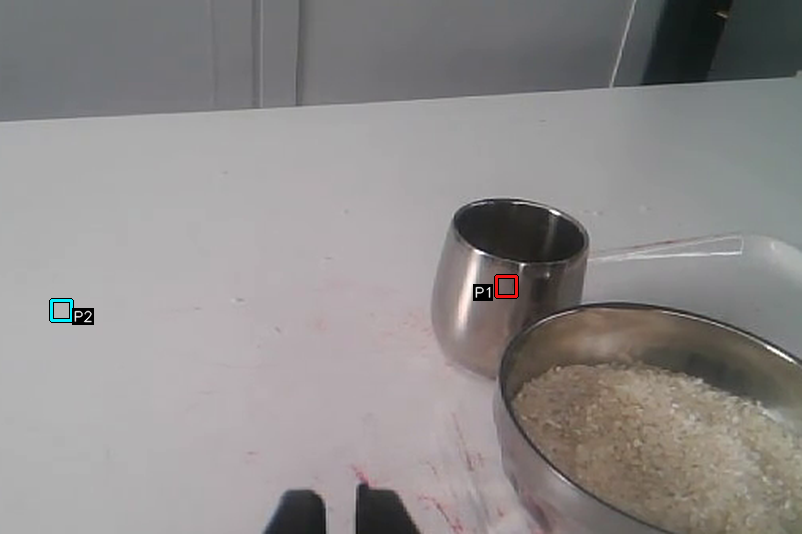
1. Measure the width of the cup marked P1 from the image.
The real width of the cup marked P1 is roughly 7.8 cm.
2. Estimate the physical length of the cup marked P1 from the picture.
The maximum extent of the cup marked P1 is roughly 11.1 cm.
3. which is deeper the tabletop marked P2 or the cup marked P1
For the tabletop marked P2 versus the cup marked P1, the deeper object is the tabletop.
